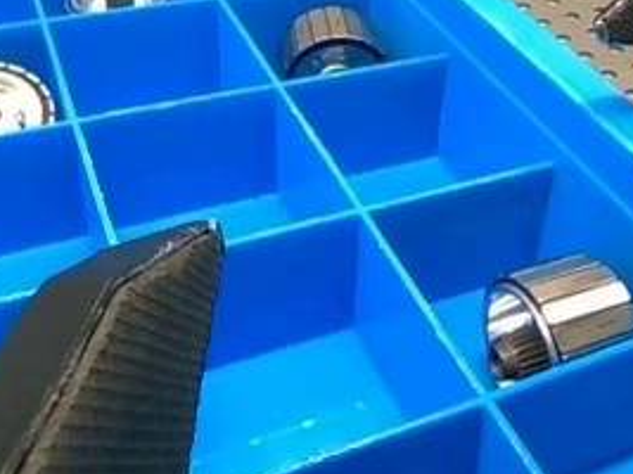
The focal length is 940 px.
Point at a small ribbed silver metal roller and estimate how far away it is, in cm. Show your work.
Location: (330, 36)
Endpoints: (283, 46), (370, 32)
Size in pixels = √((370 - 283)² + (46 - 32)²) = 88 px
Physical size ≈ 2.7 cm
Distance from the camera = focal length × physical size / size in pixels = 940 × 2.7 / 88 = 28.8 cm
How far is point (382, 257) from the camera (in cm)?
20.2
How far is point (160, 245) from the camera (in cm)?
9.0
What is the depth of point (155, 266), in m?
0.085
